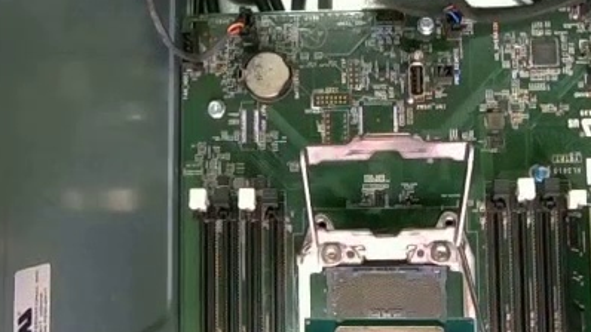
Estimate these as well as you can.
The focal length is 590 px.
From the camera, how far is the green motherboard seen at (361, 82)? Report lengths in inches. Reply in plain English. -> Looking through the camera, the green motherboard seen at (361, 82) is about 10 inches away.
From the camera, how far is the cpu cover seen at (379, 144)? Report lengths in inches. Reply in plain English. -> Looking through the camera, the cpu cover seen at (379, 144) is about 10 inches away.
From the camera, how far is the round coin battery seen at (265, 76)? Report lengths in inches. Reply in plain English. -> Looking through the camera, the round coin battery seen at (265, 76) is about 10 inches away.
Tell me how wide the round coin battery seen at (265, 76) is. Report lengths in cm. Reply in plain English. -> From the image, the width of the round coin battery seen at (265, 76) is estimated at 2 centimeters.
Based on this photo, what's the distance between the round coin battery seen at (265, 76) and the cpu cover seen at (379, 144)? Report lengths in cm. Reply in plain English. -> The distance from the round coin battery seen at (265, 76) to the cpu cover seen at (379, 144) is 6 centimeters.
